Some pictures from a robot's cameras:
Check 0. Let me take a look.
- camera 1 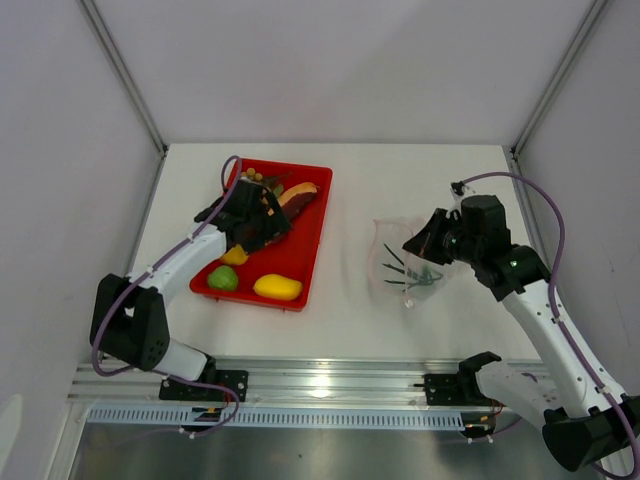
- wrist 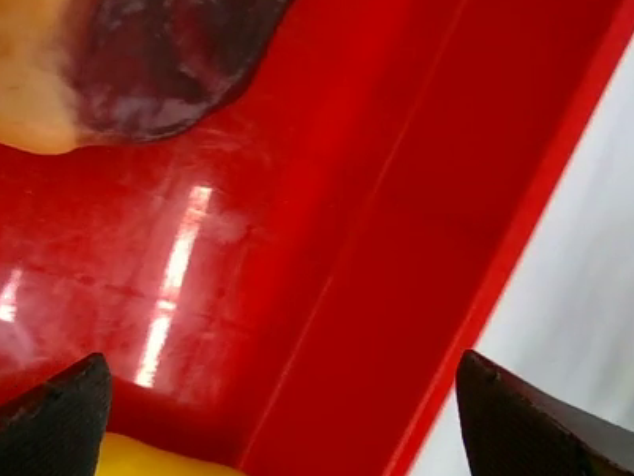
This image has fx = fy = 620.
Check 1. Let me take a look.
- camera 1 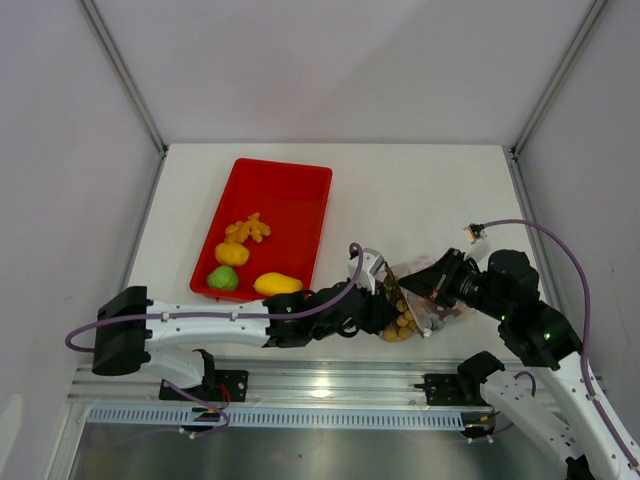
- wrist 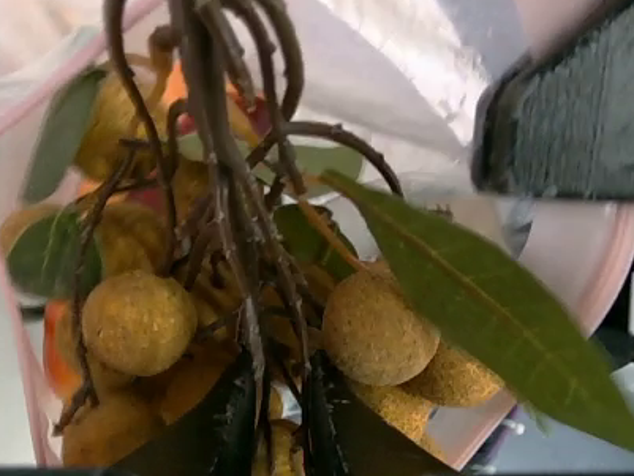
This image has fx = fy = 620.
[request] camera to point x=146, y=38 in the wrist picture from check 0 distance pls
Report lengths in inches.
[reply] Depth: 7.5 inches.
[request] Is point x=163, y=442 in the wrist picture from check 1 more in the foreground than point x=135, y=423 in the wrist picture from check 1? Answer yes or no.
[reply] Yes
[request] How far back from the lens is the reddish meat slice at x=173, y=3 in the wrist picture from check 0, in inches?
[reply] Roughly 7.6 inches from the viewpoint.
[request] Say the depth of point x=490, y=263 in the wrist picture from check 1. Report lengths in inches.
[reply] It's about 4.6 inches away.
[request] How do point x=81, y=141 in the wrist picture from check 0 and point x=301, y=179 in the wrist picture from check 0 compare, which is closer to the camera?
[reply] It's point x=81, y=141 in the wrist picture from check 0.
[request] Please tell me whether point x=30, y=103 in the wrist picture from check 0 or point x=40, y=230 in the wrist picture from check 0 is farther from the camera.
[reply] It would be point x=40, y=230 in the wrist picture from check 0.
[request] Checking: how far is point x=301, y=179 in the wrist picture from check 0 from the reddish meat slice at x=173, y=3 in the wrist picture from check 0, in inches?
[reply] Roughly 3.4 inches.
